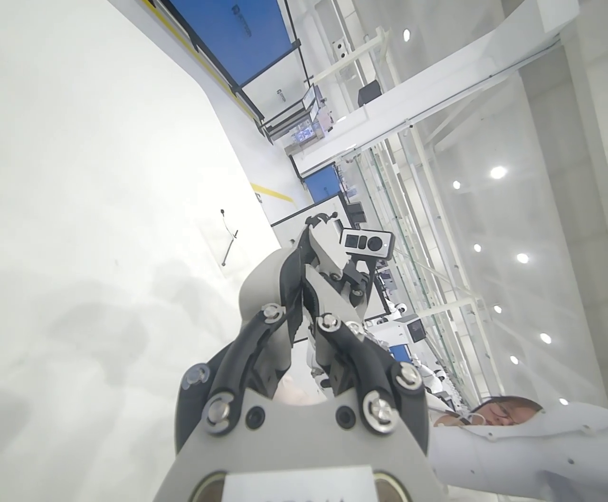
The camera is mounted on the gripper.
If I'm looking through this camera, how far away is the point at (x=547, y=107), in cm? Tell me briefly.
Relative to the camera, the point at (x=547, y=107) sits at a depth of 242.4cm.
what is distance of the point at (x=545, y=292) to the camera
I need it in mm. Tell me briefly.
The distance from the camera to the point at (x=545, y=292) is 3062mm.
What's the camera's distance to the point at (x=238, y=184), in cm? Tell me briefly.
From the lens, the point at (x=238, y=184) is about 47.2cm away.
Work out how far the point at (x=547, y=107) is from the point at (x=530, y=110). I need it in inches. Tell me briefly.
As the crow flies, the point at (x=547, y=107) to the point at (x=530, y=110) is 5.9in.
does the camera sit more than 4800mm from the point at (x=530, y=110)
nope
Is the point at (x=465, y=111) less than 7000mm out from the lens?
yep
